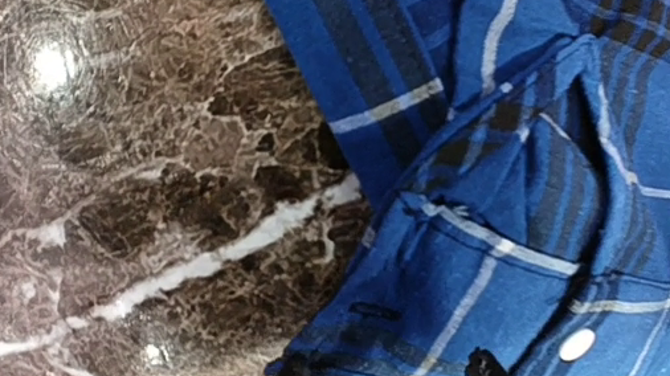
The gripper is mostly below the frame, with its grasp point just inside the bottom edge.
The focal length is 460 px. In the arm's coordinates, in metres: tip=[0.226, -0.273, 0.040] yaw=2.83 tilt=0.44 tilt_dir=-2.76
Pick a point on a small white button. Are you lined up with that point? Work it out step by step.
Small white button: at (577, 344)
Going straight down, the gripper lands at: (376, 350)
Gap right in the picture: about 0.063 m
Gap up in the picture: about -0.016 m
Picture right, in the arm's axes = (cos(yaw), sin(yaw)) = (cos(2.83), sin(2.83)) = (-0.952, 0.307)
Picture up, in the arm's axes = (-sin(yaw), cos(yaw)) = (-0.307, -0.952)
Move = gap right * picture right + gap up * picture up = 0.063 * (-0.952, 0.307) + (-0.016) * (-0.307, -0.952) = (-0.055, 0.035) m
Goal = tip + move = (0.226, -0.273) + (-0.055, 0.035) = (0.171, -0.238) m
Length of the move = sqrt((-0.055)^2 + 0.035^2) = 0.065 m
Lined up (within 0.02 m)? 0.065 >= 0.02, so no
